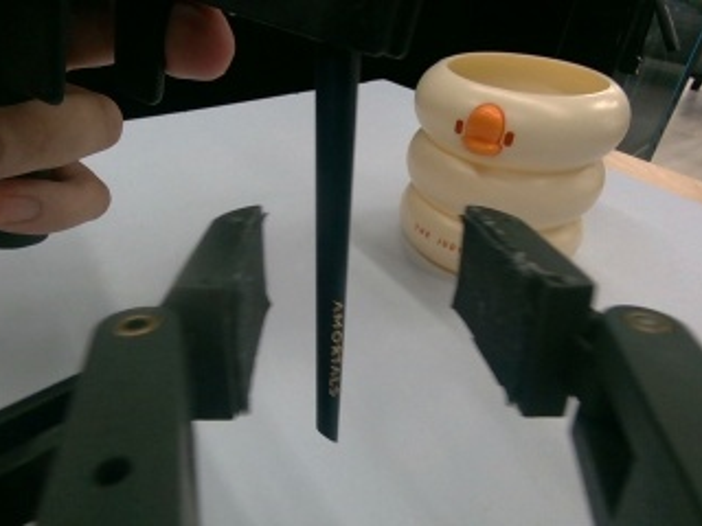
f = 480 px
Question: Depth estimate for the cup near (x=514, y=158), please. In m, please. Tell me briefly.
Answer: Relative to the camera, the cup near (x=514, y=158) sits at a depth of 0.212 m.

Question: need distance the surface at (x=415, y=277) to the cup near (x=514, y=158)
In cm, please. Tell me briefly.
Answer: The distance from the surface at (x=415, y=277) to the cup near (x=514, y=158) is 8.2 cm.

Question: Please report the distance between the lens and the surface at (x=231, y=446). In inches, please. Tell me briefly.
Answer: The surface at (x=231, y=446) has a depth from the camera of 6.8 in.

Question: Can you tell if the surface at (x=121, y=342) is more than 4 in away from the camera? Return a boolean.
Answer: False

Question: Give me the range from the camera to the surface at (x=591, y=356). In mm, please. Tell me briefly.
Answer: In this image, the depth of the surface at (x=591, y=356) is roughly 78 mm.

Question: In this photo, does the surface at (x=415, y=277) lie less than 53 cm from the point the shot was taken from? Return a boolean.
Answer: True

